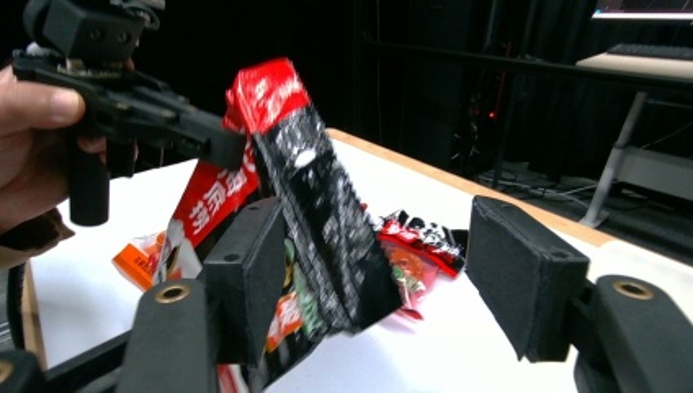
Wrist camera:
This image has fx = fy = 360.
<question>Which lies at the greater depth: the spot at (672, 95) or the spot at (314, 121)?</question>
<answer>That's the spot at (672, 95).</answer>
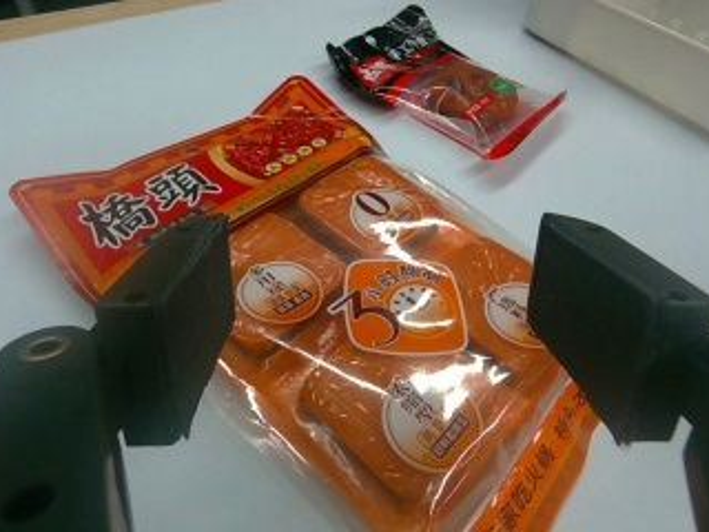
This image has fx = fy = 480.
<question>Which lies at the greater depth: the spot at (510, 178) or the spot at (167, 54)?</question>
<answer>That's the spot at (167, 54).</answer>
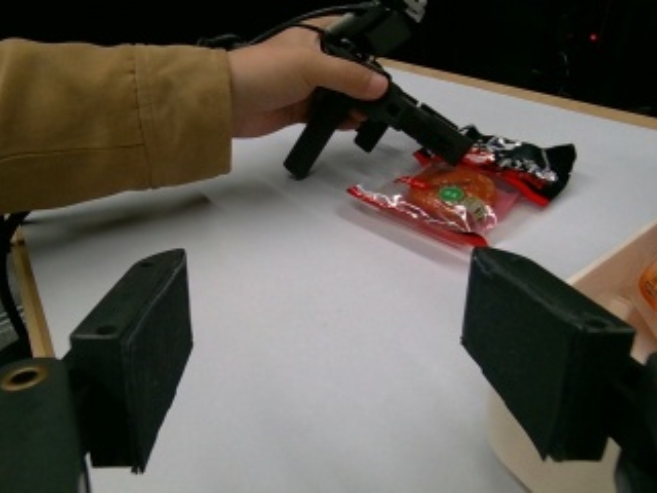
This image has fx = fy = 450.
<question>Which lies at the greater depth: the spot at (46, 231) or the spot at (118, 446)?</question>
<answer>That's the spot at (46, 231).</answer>
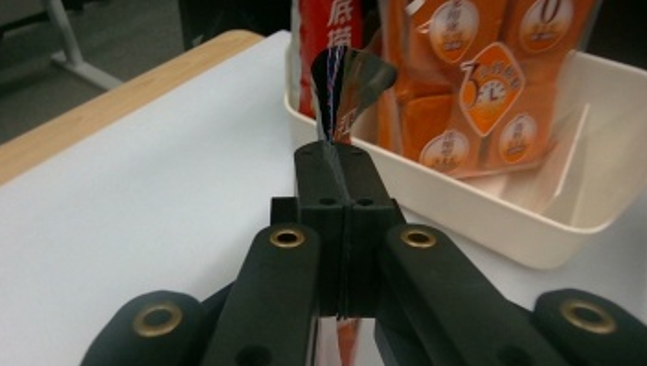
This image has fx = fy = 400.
<question>Which lies at the greater depth: the spot at (295, 111) or the spot at (68, 2)?</question>
<answer>That's the spot at (68, 2).</answer>
